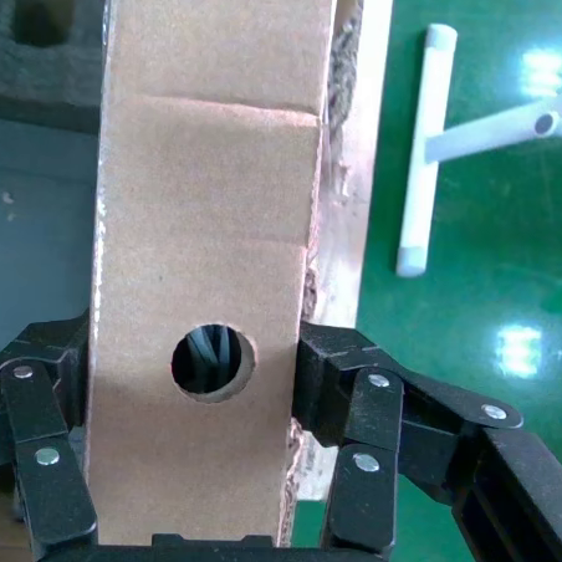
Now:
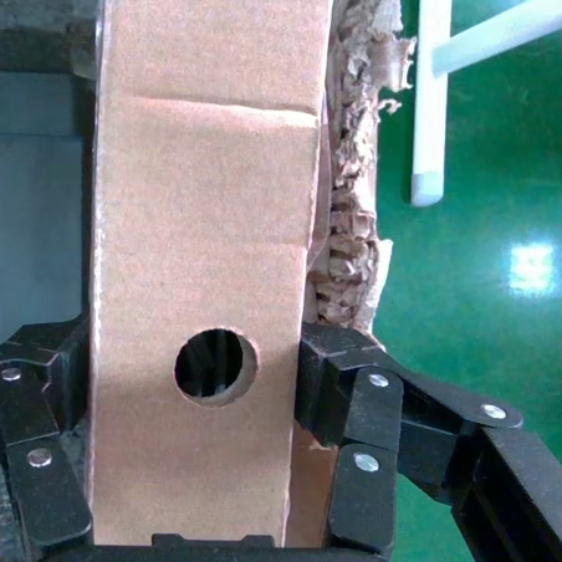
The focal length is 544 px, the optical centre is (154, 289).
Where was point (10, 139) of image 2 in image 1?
[64, 182]
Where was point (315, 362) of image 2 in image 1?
on the gripper
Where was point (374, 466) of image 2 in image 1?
on the gripper
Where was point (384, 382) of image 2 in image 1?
on the gripper
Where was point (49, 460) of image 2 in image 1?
on the gripper
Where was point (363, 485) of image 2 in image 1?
on the gripper
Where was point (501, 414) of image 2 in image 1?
on the gripper
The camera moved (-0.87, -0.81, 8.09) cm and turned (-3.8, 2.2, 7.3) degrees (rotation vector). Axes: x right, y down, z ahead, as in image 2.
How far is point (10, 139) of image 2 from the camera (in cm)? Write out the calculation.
Same point in image 1: (64, 182)
Lens distortion: small
Without the rotation = (64, 182) rotated by (3.8, -2.2, -7.3) degrees = (25, 157)
Parallax in y = 157 - 139 = 18 px
Pixels from centre = 157 - 289 = -132 px
Depth = (focal length * move down - pixels from centre * move ahead) / parallax = (544 * (-0.81) - (-132) * 8.09) / 18 = (-440.64 - (-1067.88)) / 18 = 627.24 / 18 = 34.8 cm
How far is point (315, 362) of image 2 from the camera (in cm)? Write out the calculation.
Same point in image 1: it moves with the camera, so can't triangulate
Estimated depth ≈ 12.6 cm
